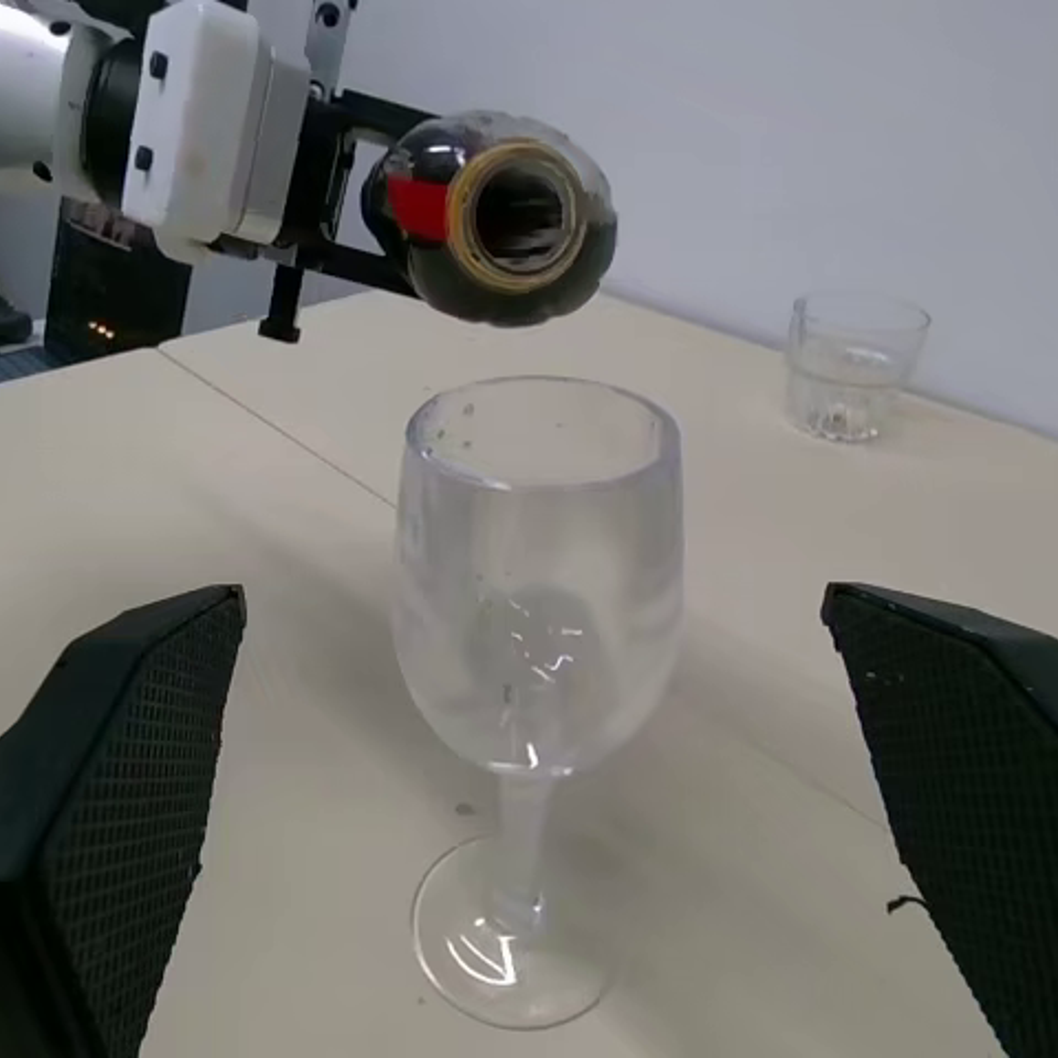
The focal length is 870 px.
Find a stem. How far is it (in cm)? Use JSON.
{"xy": [514, 898], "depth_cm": 26.5}
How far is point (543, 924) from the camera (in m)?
0.258
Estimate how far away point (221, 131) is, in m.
0.208
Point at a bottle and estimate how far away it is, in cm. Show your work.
Position in the image: (486, 203)
Opposite edges: (423, 123), (572, 312)
Span in pixels = sqrt((572 - 423)**2 + (312 - 123)**2) = 241 px
True span ~ 5.6 cm
Depth = focal length * true span / span in pixels = 870 * 5.6 / 241 = 20.2 cm
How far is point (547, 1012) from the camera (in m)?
0.237
